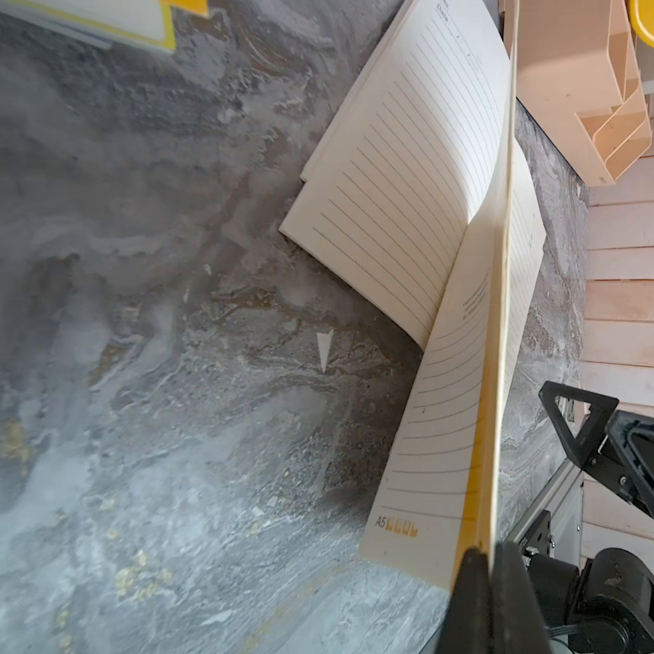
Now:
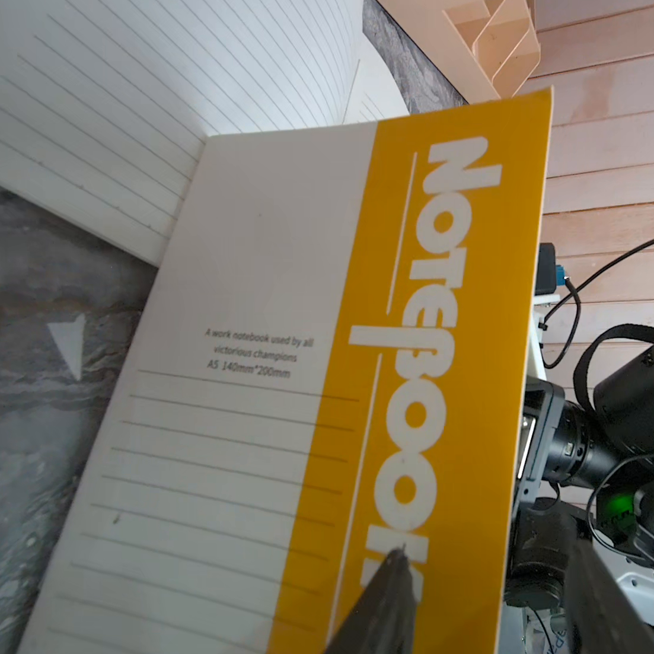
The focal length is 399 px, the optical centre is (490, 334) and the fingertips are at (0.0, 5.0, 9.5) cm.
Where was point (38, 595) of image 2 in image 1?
[285, 510]
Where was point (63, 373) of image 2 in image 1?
[318, 366]
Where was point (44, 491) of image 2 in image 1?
[297, 442]
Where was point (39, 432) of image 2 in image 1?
[302, 402]
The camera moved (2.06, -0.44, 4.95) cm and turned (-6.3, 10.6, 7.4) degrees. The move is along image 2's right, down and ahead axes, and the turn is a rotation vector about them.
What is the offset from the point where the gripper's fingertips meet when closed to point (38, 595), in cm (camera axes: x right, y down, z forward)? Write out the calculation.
Match in image 1: (285, 510)
Lens distortion: small
Corrected for the turn = (285, 510) rotated by (6.3, -10.6, -7.4) degrees = (219, 508)
Disparity in x = 219 - 38 = 181 px
Pixels from centre = 219 - 490 = -271 px
Depth = (focal length × move right - pixels from centre × move ahead) / disparity = (399 × 2.06 - (-271) × 4.95) / 181 = (821.94 - (-1341.45)) / 181 = 2163.39 / 181 = 12.0 cm
Right of the camera ≈ -13.7 cm
Down from the camera ≈ 7.4 cm
From the fingertips = (right, down, depth) - fingertips = (-13.7, 7.4, 12.0) - (0.0, 5.0, 9.5) = (-13.7, 2.4, 2.5) cm
Between the fingers? no
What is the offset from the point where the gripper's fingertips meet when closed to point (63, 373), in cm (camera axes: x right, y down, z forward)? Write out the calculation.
Match in image 1: (318, 366)
Lens distortion: small
Corrected for the turn = (318, 366) rotated by (6.3, -10.6, -7.4) degrees = (227, 352)
Disparity in x = 227 - 63 = 164 px
Pixels from centre = 227 - 490 = -263 px
Depth = (focal length × move right - pixels from centre × move ahead) / disparity = (399 × 2.06 - (-263) × 4.95) / 164 = (821.94 - (-1301.85)) / 164 = 2123.79 / 164 = 12.9 cm
Right of the camera ≈ -13.9 cm
Down from the camera ≈ 1.1 cm
From the fingertips = (right, down, depth) - fingertips = (-13.9, 1.1, 12.9) - (0.0, 5.0, 9.5) = (-13.9, -3.9, 3.4) cm
Between the fingers? no
